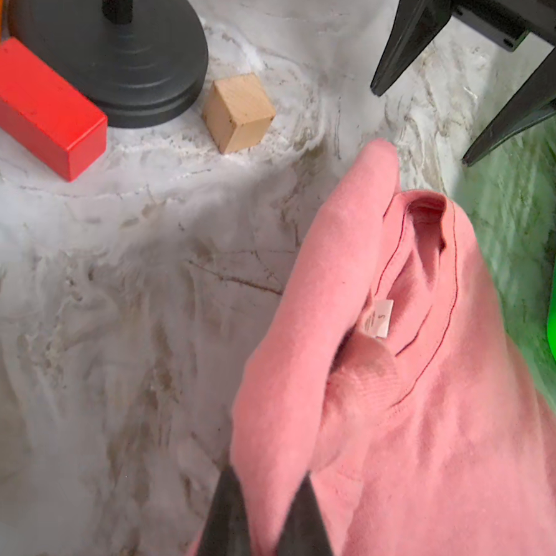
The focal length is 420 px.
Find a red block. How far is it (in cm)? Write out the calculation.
Location: (36, 105)
Edges: (12, 137), (62, 78)
Span in the image = √((62 − 12)² + (137 − 78)²) = 77 px
Real span ≈ 3.6 cm
Distance from the camera = focal length × real span ÷ span in the image = 420 × 3.6 ÷ 77 = 19.6 cm
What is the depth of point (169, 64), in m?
0.241
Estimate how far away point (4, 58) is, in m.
0.194
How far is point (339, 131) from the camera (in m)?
0.299
